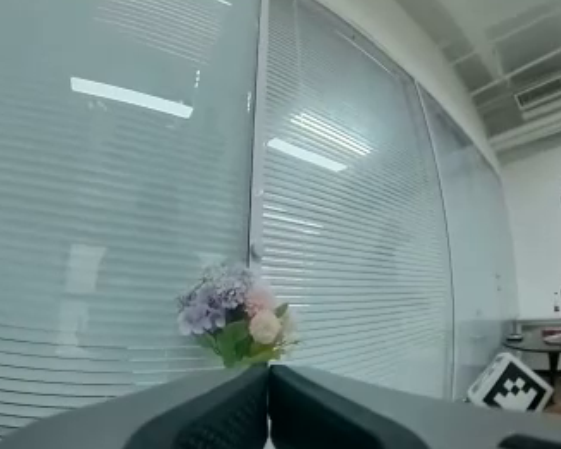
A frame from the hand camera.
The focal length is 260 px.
Camera-to-point at (331, 28) range (centimeters)?
Answer:
about 104.9 centimeters
Tell me the distance from the camera to the point at (480, 284). Answer in centimeters.
Answer:
about 143.3 centimeters
From the camera, how far is the point at (222, 339) (centimeters)?
Answer:
about 35.8 centimeters
